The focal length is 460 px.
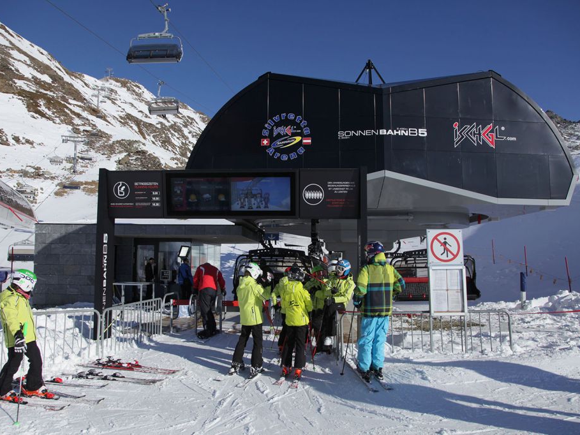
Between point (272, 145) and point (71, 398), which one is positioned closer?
point (71, 398)

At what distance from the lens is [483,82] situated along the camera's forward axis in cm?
1375

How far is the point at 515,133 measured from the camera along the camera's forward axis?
1380 cm

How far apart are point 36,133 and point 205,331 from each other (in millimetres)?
74696

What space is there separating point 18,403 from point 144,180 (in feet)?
18.5

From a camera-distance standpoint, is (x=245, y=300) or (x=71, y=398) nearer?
(x=71, y=398)

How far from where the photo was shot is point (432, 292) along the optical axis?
8481 mm

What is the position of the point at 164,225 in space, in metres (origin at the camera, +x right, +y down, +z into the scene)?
(-4.69, 0.30, 17.16)

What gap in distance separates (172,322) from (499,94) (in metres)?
11.5

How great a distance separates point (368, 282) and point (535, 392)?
2.46 metres

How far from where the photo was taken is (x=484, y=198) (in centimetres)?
1360

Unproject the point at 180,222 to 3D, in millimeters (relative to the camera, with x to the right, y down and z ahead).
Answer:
(-4616, 202, 19350)

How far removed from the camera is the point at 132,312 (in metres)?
10.0

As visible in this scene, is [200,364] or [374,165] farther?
[374,165]

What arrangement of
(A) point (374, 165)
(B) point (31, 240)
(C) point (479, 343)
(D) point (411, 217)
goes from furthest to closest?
(B) point (31, 240) → (D) point (411, 217) → (A) point (374, 165) → (C) point (479, 343)

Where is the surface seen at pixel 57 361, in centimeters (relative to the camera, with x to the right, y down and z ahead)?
(-366, 226, 717)

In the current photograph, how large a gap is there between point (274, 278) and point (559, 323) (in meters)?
8.42

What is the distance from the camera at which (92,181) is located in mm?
54998

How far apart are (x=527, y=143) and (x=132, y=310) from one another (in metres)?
12.0

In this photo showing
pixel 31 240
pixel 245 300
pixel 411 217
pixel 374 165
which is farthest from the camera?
pixel 31 240

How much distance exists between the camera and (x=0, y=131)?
6763 centimetres

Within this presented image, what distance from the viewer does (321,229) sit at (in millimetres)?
19806

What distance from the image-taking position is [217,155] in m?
14.8
